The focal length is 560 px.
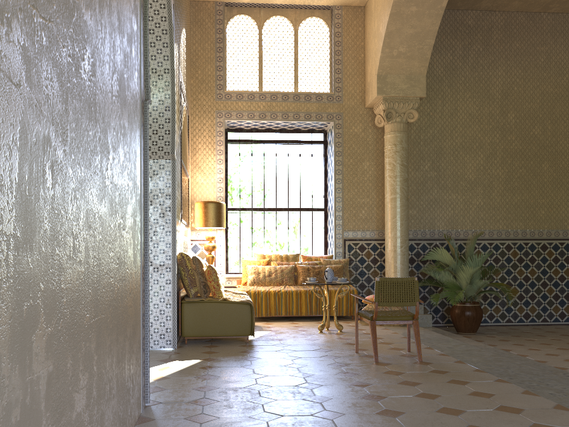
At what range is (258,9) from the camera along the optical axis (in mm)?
15011

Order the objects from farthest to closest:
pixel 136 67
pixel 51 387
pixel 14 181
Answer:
pixel 136 67 > pixel 51 387 > pixel 14 181

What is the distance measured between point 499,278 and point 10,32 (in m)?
14.6

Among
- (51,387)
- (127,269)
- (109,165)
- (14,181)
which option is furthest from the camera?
(127,269)

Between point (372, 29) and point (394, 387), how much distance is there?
10.2m

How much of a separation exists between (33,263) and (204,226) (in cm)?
1077

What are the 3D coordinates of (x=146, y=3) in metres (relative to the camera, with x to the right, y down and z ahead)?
(-1.42, -2.15, 5.92)

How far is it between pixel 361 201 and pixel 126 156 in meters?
10.5

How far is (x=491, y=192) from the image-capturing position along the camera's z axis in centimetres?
1508

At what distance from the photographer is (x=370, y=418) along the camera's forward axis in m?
5.13

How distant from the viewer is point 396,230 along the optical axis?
1378 cm

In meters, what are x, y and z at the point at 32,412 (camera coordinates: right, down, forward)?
(-1.05, 0.83, 2.26)

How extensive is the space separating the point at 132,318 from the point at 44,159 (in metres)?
2.61

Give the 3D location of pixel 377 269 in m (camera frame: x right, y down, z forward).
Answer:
(2.40, 1.45, 14.58)

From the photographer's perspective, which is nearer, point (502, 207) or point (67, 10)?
point (67, 10)

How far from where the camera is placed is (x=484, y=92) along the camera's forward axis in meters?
15.3

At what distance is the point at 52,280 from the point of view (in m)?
2.58

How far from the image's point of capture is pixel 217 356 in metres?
8.31

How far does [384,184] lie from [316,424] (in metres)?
10.4

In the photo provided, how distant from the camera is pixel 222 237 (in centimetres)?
1420

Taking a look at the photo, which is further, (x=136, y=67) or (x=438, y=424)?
(x=136, y=67)

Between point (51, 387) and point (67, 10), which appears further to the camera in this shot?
point (67, 10)

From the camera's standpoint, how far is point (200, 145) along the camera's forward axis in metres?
14.3
